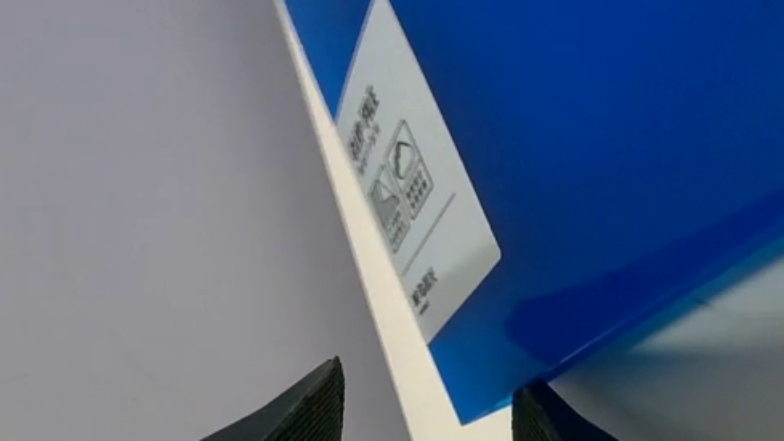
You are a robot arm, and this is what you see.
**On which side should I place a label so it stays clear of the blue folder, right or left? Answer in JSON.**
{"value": "left"}

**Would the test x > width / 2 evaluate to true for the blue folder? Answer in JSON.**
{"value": "yes"}

